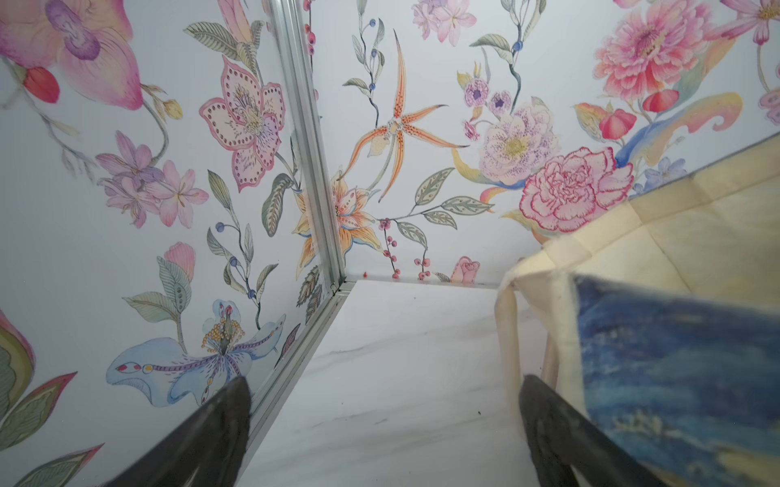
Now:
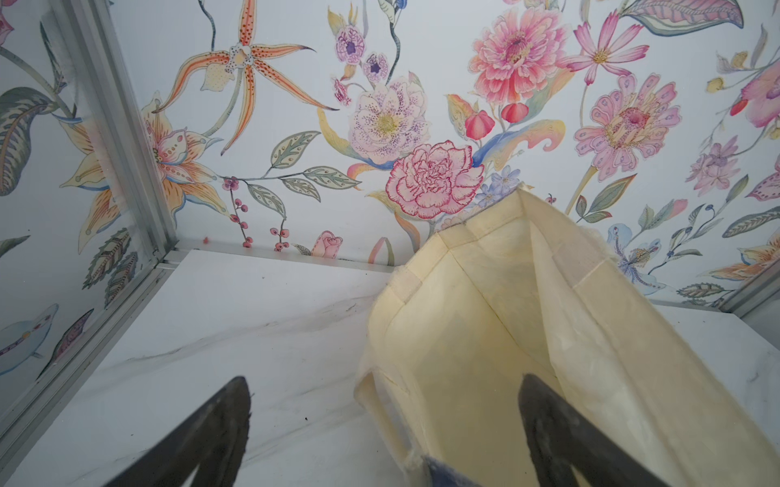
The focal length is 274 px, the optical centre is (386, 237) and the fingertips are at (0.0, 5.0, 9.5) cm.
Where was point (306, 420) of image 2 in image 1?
[479, 414]
